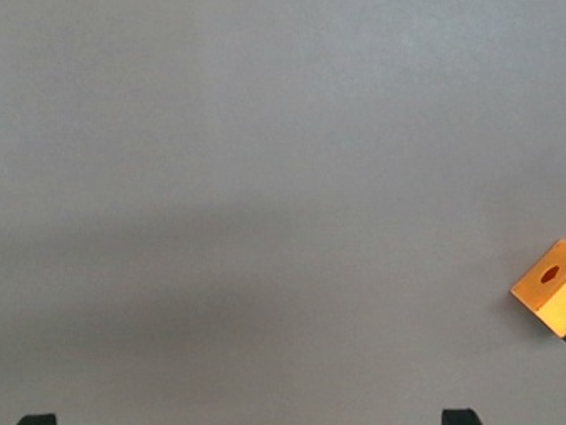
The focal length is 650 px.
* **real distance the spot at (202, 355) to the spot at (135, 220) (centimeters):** 14.9
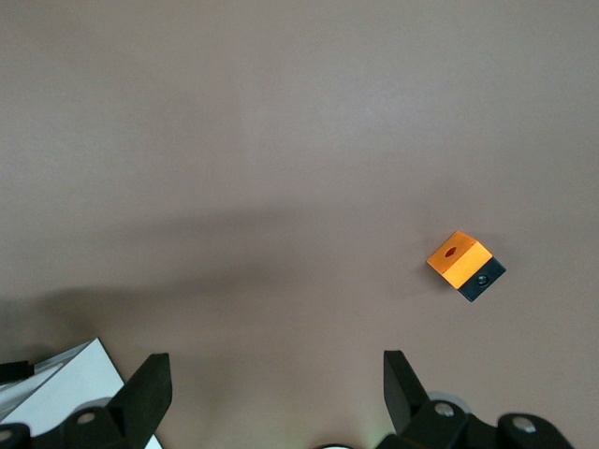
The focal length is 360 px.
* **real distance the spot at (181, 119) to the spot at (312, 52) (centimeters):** 22.3
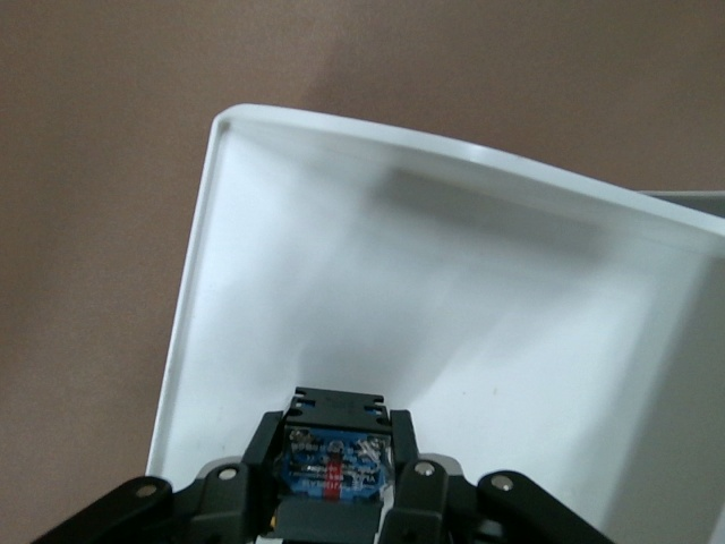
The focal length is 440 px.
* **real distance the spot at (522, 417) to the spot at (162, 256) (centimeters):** 19.8
